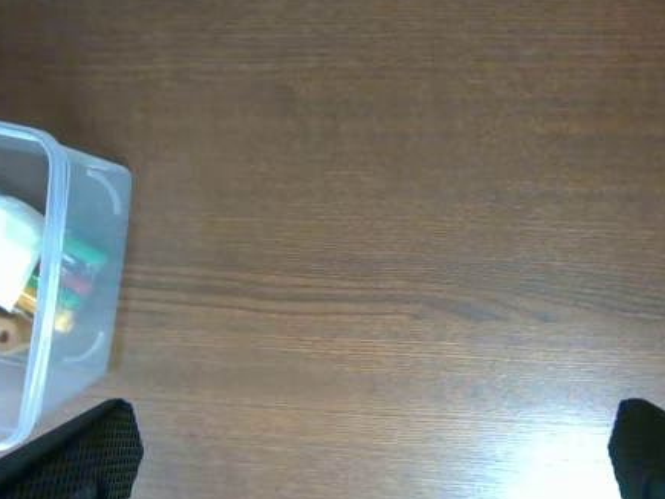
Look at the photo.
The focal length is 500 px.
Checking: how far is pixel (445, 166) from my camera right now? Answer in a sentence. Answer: The z-distance from the camera to pixel (445, 166) is 13.8 in.
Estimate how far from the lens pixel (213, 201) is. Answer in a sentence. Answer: Along the camera's viewing axis, pixel (213, 201) is 14.8 in out.
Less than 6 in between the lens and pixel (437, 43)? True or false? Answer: False.
